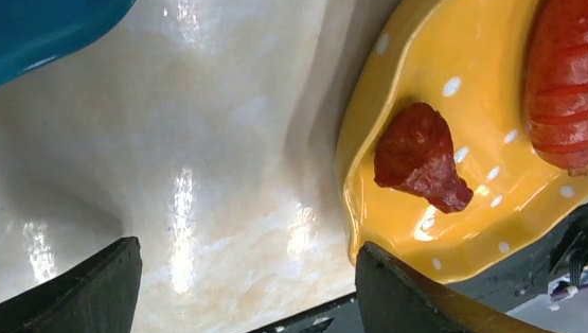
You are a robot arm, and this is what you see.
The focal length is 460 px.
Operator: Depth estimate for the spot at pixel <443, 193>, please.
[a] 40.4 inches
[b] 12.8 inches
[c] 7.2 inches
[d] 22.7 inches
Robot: c
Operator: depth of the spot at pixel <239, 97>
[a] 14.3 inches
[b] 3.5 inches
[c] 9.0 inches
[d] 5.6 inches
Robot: d
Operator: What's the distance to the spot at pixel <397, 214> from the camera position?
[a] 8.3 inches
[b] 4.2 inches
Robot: a
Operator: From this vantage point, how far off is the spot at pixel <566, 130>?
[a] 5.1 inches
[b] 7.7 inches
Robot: b
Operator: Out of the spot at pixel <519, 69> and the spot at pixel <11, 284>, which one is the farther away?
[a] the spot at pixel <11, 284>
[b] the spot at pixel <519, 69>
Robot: b
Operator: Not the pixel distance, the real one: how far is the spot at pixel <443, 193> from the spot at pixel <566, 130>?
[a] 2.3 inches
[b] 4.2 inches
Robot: a
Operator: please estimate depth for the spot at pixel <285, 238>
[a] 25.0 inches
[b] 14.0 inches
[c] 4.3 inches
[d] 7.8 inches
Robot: d
